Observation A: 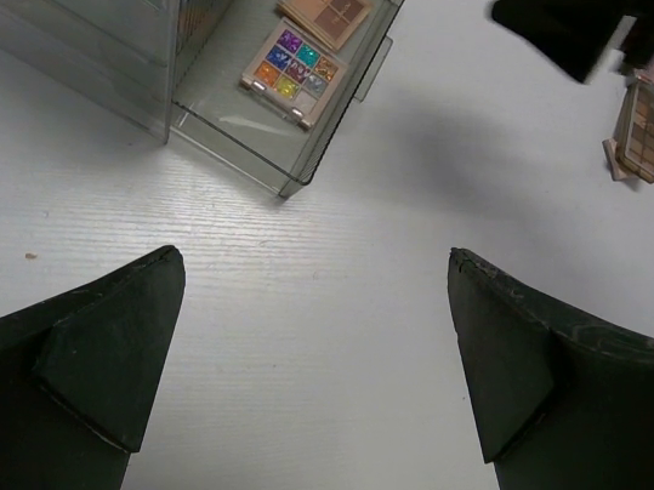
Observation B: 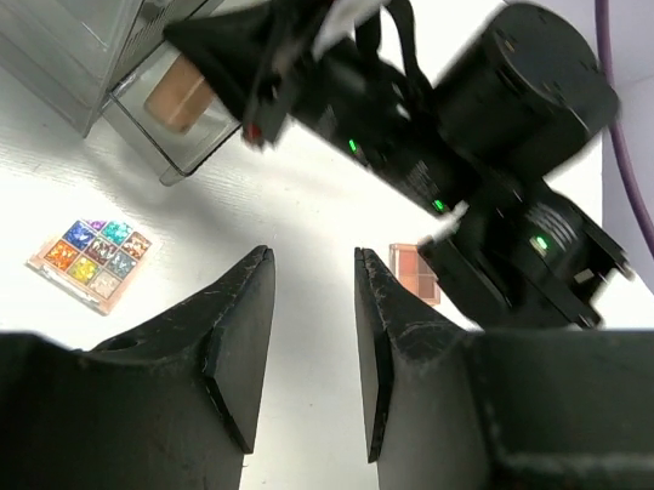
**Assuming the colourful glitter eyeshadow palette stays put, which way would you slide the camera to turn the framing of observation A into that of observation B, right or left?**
Right.

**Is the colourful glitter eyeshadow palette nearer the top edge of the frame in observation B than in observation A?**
No.

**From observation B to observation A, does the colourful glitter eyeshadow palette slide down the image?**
No.

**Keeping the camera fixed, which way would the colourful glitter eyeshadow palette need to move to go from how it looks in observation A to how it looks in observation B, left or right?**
Left.

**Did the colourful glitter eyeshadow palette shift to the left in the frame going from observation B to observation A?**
No.

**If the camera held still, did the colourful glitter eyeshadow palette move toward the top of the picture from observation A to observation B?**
No.

